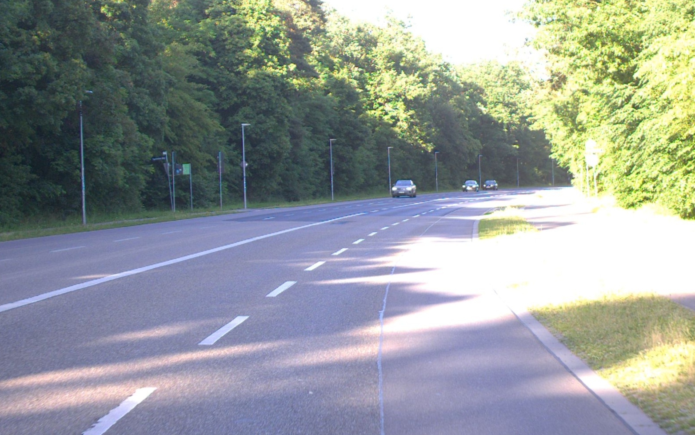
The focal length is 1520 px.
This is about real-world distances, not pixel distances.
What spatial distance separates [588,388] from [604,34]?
48800mm

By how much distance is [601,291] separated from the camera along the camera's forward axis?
785 inches

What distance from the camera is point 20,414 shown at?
32.6ft

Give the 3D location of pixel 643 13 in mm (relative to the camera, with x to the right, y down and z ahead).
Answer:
(10732, -7344, 55097)

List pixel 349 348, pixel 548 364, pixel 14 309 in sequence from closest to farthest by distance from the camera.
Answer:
pixel 548 364, pixel 349 348, pixel 14 309

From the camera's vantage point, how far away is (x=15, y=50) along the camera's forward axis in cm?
4409

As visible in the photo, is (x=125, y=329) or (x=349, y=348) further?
(x=125, y=329)

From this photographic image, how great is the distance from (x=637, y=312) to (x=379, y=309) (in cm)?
306

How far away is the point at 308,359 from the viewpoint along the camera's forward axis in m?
13.1

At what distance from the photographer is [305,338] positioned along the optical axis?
1478cm

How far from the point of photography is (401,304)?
1889 centimetres

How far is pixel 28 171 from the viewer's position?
58.5 m

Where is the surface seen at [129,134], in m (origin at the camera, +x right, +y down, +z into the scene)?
(-9.30, -3.53, 65.14)

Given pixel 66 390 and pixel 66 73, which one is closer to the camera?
pixel 66 390

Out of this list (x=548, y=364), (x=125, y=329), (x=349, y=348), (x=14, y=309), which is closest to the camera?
(x=548, y=364)

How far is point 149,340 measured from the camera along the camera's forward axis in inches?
576

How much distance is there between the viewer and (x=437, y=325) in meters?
16.3

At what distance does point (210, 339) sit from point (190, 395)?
3800mm

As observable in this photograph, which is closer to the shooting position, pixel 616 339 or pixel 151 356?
pixel 151 356

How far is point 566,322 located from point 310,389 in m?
5.93

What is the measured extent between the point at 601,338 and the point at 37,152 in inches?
1822

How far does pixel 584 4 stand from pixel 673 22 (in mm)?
7174

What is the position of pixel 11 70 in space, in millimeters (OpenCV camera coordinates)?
(-10013, -4341, 45436)
